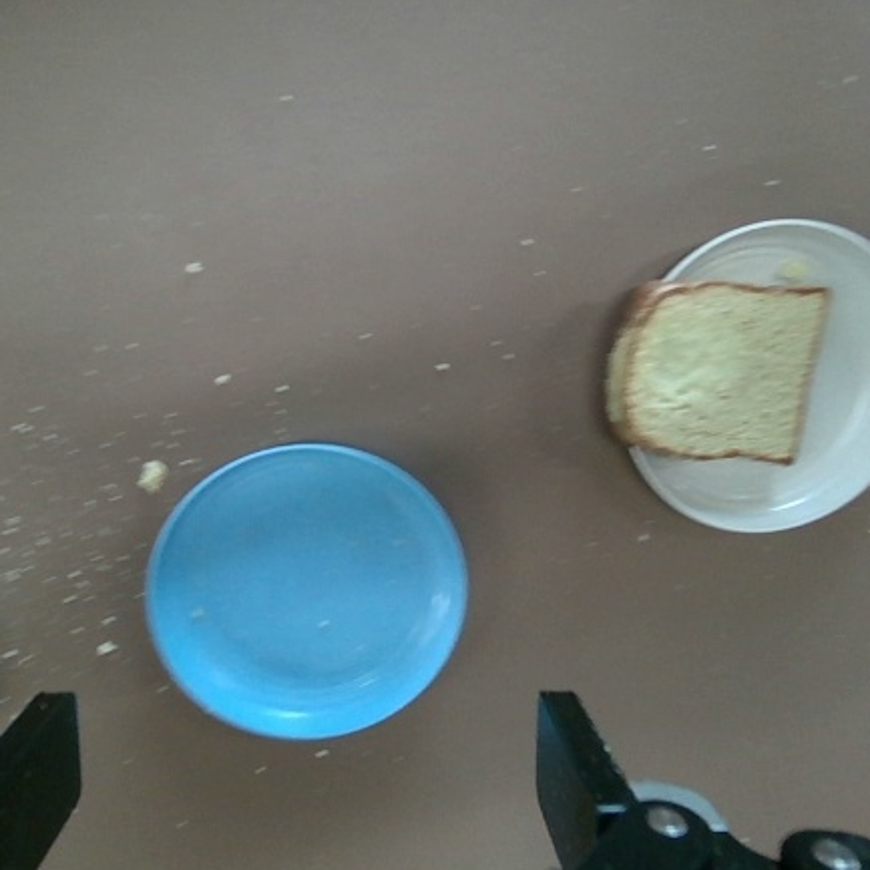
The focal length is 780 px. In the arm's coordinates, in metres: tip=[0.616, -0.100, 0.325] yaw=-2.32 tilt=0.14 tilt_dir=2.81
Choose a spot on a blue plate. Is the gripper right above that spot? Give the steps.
Blue plate: at (306, 575)
Going straight down, the gripper lands at: (312, 400)
Offset right in the picture ≈ -0.006 m
Offset up in the picture ≈ -0.114 m
Picture right, in the arm's axes = (cos(yaw), sin(yaw)) = (cos(-2.32), sin(-2.32)) = (-0.681, -0.732)
Picture up, in the arm's axes = (-sin(yaw), cos(yaw)) = (0.732, -0.681)
Move = offset right × picture right + offset up × picture up = -0.006 × (-0.681, -0.732) + (-0.114) × (0.732, -0.681) = (-0.079, 0.082) m
Target = tip + move = (0.616, -0.100) + (-0.079, 0.082) = (0.537, -0.018) m
Distance to move = √((-0.079)² + 0.082²) = 0.114 m
Lined up (within 0.02 m)? 0.114 ≥ 0.02, so no
